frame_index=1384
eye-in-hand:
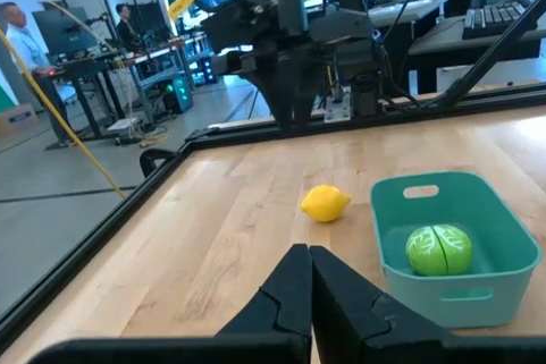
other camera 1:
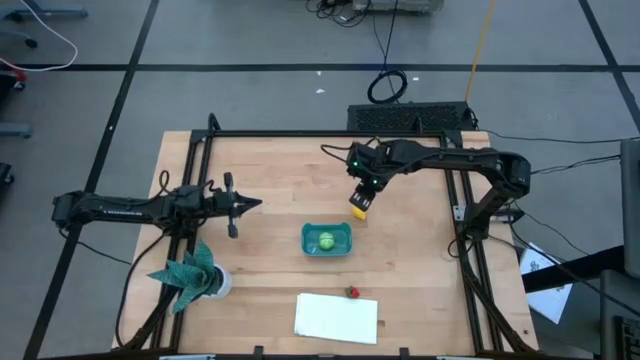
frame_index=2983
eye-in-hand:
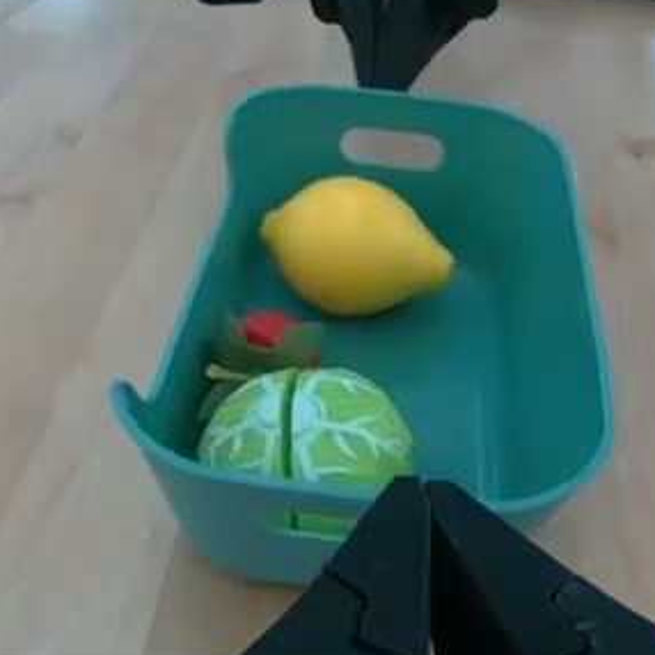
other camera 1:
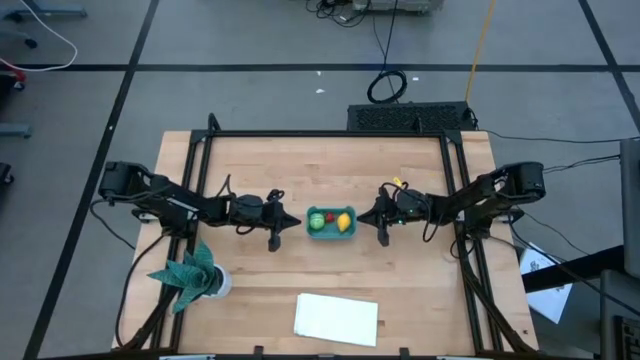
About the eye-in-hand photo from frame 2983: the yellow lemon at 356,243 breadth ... 4.6 centimetres
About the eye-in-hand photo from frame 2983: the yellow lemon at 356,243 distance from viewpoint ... 22.7 centimetres
